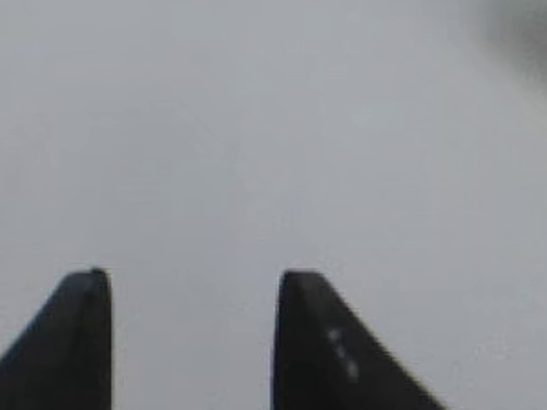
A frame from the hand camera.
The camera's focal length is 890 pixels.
**Question:** Roughly how far is the spot at pixel (447,123) from the spot at pixel (538,263) in the actual scene?
**Answer:** Approx. 8.8 cm

**Question:** Based on this photo, what's the distance between the spot at pixel (546,4) and the spot at pixel (265,297)?
**Answer:** Approx. 26.9 cm

**Question:** How far does the spot at pixel (389,4) lie from the point of view of this shot?
**Answer:** Approx. 53.0 cm

